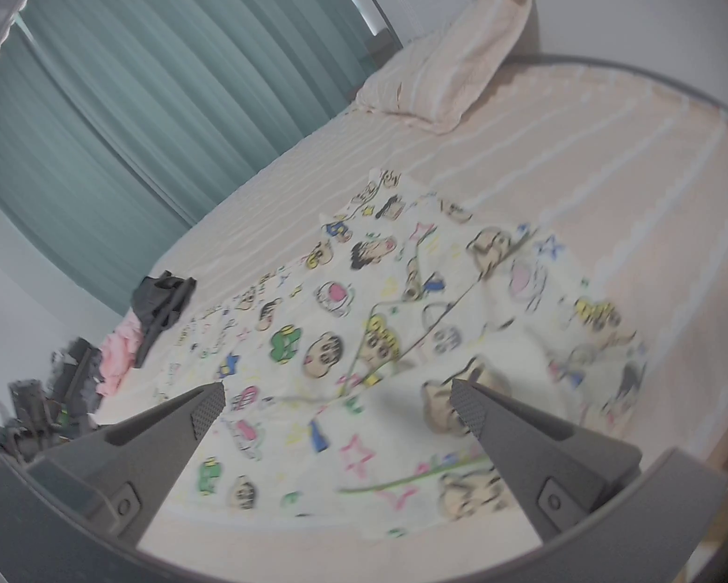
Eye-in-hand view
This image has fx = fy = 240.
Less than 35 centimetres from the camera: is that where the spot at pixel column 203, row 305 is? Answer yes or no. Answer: no
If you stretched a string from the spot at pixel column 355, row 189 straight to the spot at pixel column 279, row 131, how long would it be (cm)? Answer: About 122.3 centimetres, straight-line.
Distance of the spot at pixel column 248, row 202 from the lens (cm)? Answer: Roughly 79.3 centimetres from the viewpoint.
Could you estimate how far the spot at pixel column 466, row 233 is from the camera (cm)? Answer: Estimated at 21.4 centimetres.
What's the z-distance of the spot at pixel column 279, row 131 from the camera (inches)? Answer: 48.3 inches.
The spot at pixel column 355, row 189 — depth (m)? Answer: It's about 0.423 metres away.
